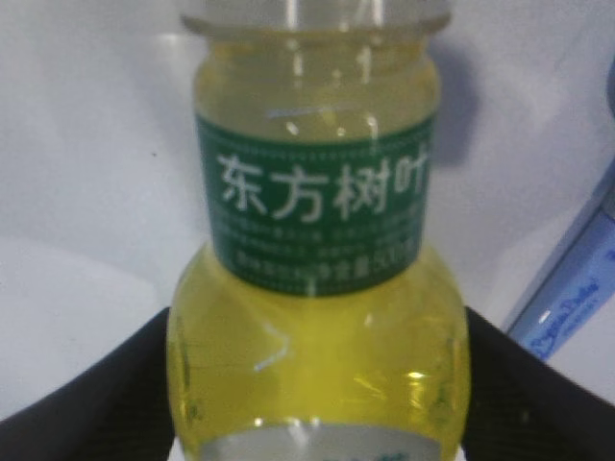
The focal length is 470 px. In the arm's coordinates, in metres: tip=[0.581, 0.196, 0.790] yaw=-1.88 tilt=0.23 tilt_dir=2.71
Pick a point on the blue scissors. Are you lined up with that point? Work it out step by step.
Blue scissors: pixel (576, 288)
Spot straight below the gripper: (318, 271)
Error right in the picture ~ 0.073 m
Error up in the picture ~ 0.001 m
Picture right, in the arm's axes = (cos(yaw), sin(yaw)) = (cos(-1.88), sin(-1.88)) = (-0.304, -0.953)
Picture up, in the arm's axes = (-sin(yaw), cos(yaw)) = (0.953, -0.304)
Move = error right * picture right + error up * picture up = 0.073 * (-0.304, -0.953) + 0.001 * (0.953, -0.304) = (-0.021, -0.070) m
New position = tip + move = (0.581, 0.196) + (-0.021, -0.070) = (0.560, 0.126) m
Length of the move = sqrt((-0.021)**2 + (-0.070)**2) = 0.073 m
Lined up (within 0.02 m)? 0.073 >= 0.02, so no
